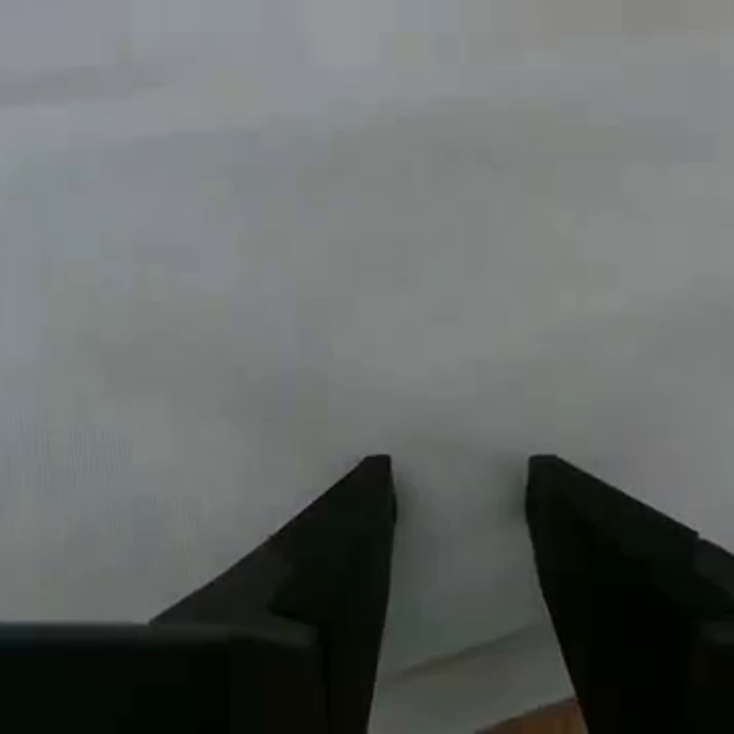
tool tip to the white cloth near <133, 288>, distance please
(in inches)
The distance separating the white cloth near <133, 288> from the fingertips is 2.6 in.

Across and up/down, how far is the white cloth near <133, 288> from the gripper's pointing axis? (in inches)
In the gripper frame, pointing the fingers straight at the white cloth near <133, 288> calls for a shift of 2.3 in to the left and 1.2 in up.

